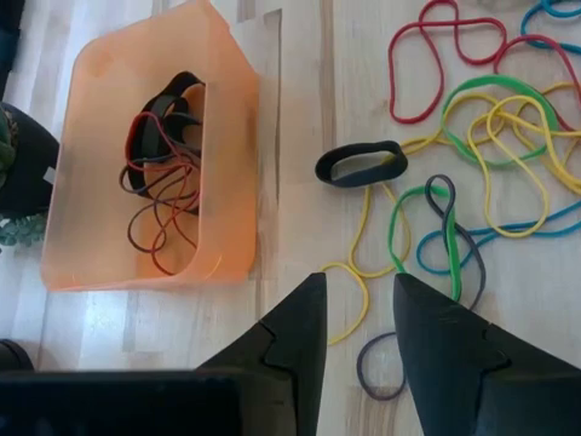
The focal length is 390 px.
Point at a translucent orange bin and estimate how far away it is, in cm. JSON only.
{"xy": [130, 62], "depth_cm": 30.2}
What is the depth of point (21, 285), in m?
0.353
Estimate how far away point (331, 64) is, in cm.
28.4
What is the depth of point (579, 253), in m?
0.197
